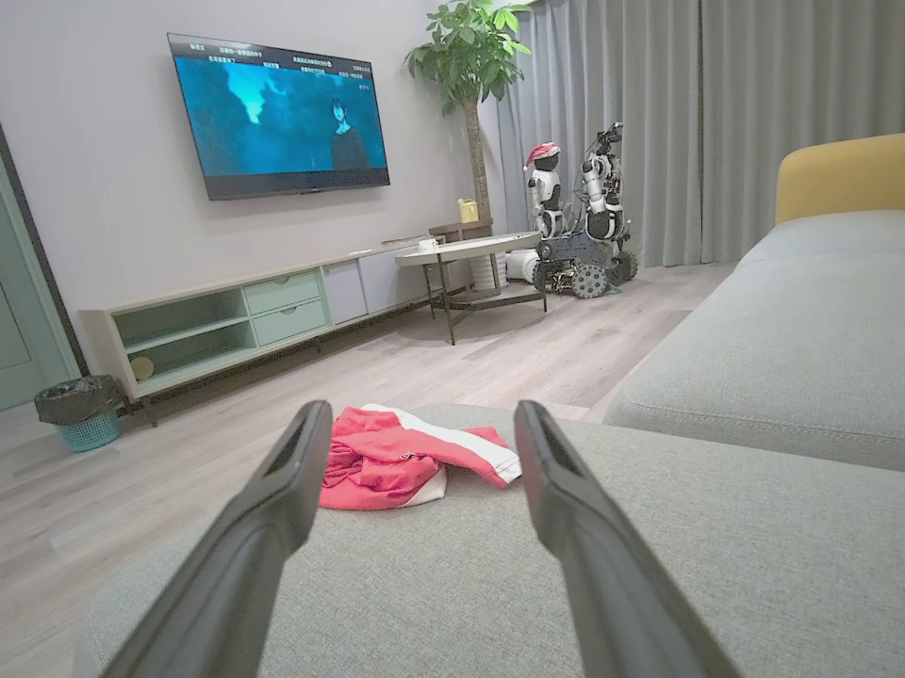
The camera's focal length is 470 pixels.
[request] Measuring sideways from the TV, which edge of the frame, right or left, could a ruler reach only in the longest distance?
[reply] Right
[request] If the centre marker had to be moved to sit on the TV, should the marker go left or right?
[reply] Left
